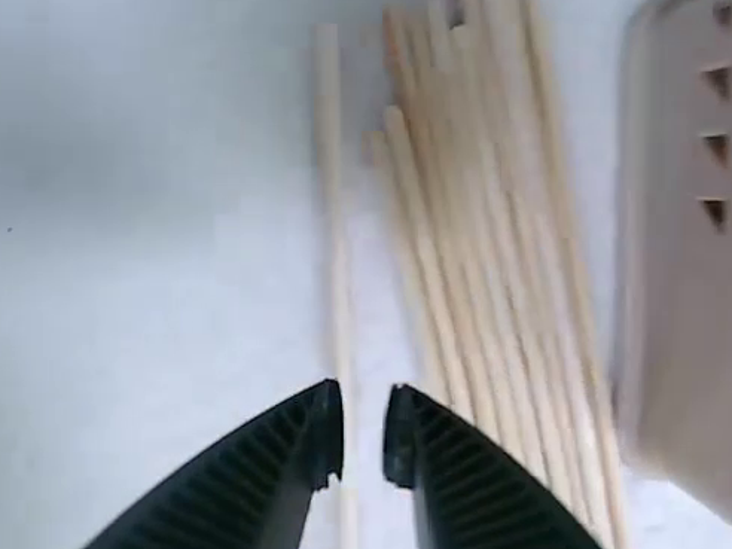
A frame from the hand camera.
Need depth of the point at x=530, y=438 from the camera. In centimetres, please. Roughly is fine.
19 centimetres

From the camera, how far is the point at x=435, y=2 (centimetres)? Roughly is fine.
18 centimetres

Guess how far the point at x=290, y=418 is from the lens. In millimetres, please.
116 millimetres

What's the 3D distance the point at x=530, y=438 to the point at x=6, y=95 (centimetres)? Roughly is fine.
16 centimetres

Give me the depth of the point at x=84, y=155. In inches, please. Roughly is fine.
6 inches

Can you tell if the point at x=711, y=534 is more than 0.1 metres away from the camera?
yes

